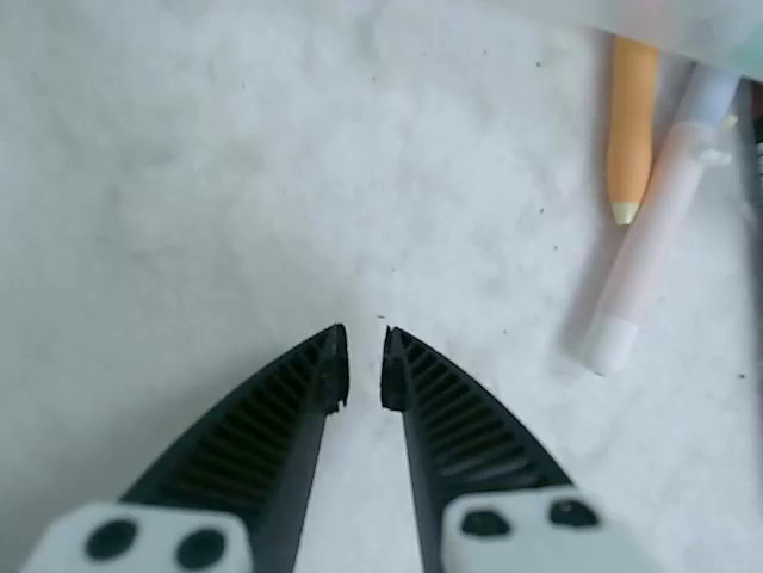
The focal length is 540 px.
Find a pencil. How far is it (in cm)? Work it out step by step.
Pixel: (630, 114)
Opposite edges: (627, 225), (635, 41)
Span in the image = √((635 - 627)² + (225 - 41)²) = 184 px
Real span ≈ 6.2 cm
Distance = focal length · real span / span in the image = 540 · 6.2 / 184 = 18.2 cm
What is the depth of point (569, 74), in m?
0.185
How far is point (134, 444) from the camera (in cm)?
15.4
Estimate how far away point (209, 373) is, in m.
0.159
